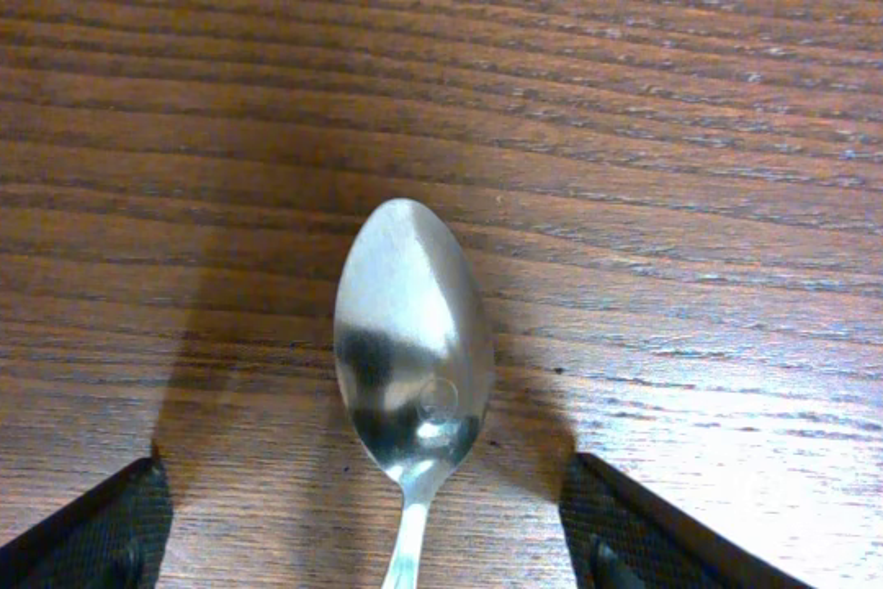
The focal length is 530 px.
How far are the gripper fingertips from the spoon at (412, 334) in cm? 3.4 cm
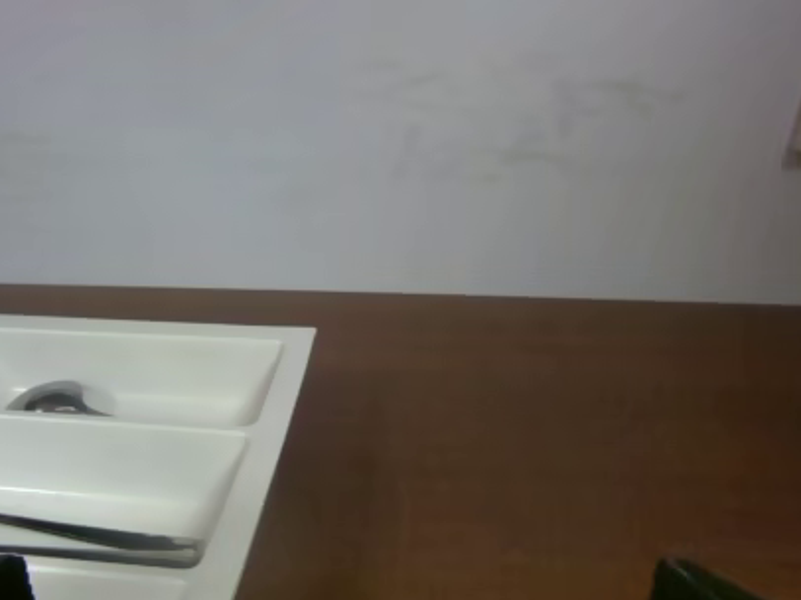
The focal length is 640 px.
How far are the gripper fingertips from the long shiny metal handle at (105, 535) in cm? 27.6 cm
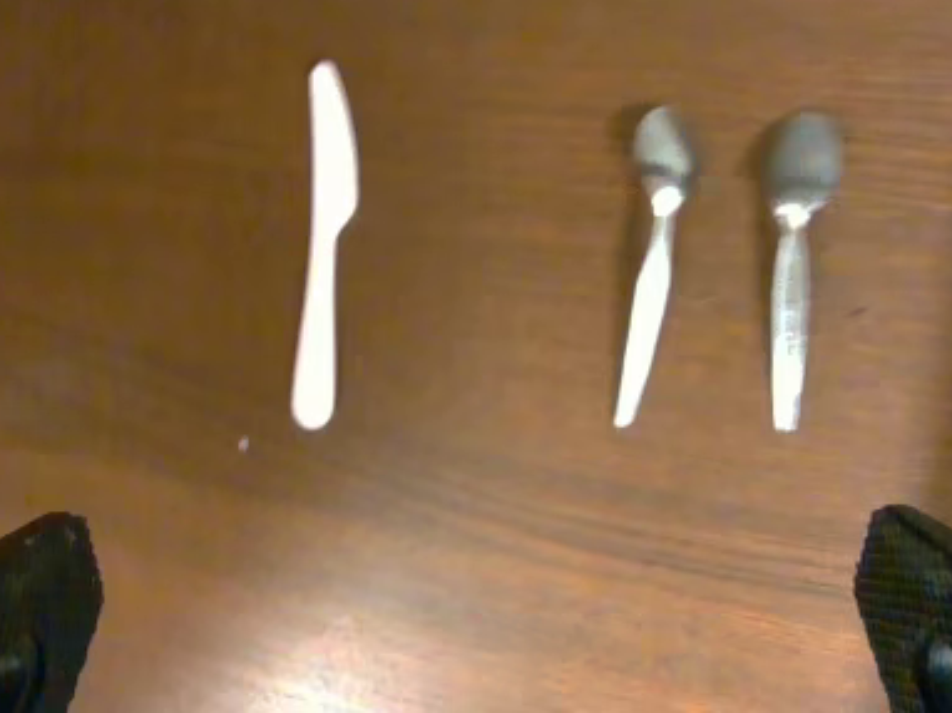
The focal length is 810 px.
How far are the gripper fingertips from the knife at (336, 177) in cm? 31.4 cm
